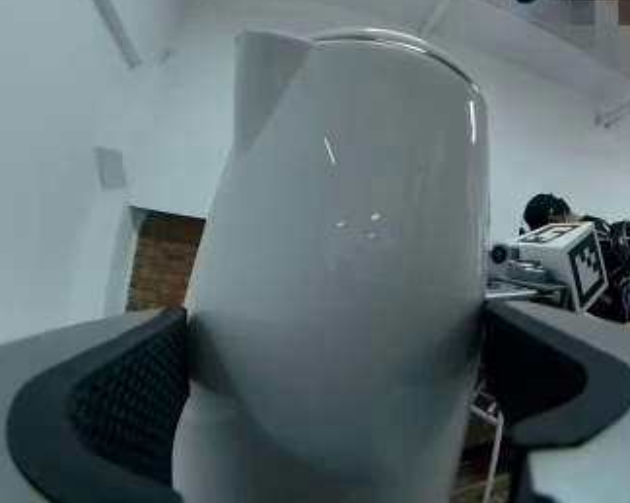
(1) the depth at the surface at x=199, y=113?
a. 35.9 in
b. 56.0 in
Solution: b
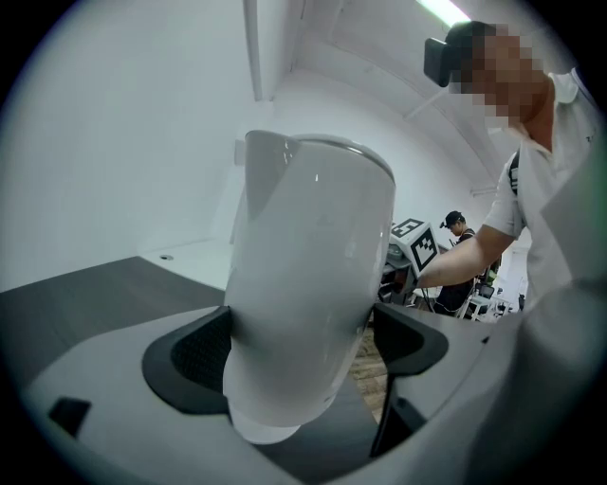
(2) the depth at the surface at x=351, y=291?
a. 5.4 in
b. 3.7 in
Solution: b
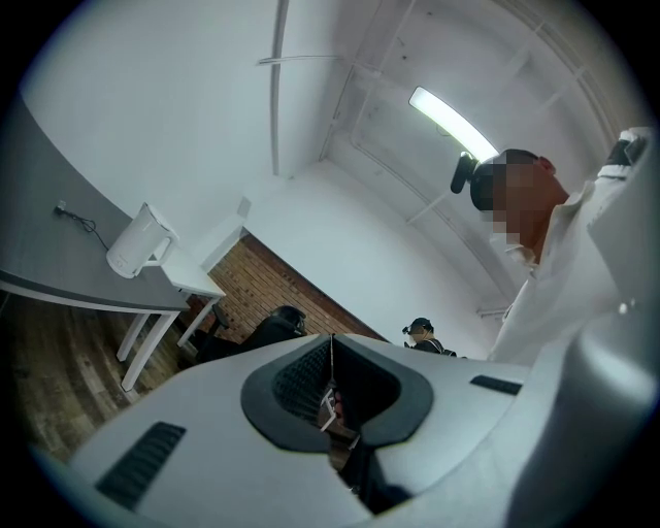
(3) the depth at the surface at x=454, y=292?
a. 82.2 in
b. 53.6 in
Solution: a
